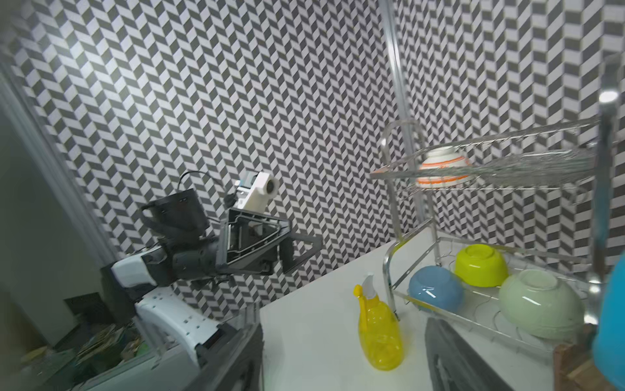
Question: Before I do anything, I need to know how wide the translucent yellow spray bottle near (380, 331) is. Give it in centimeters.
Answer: 7.5

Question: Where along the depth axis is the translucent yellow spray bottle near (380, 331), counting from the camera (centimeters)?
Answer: 39.9

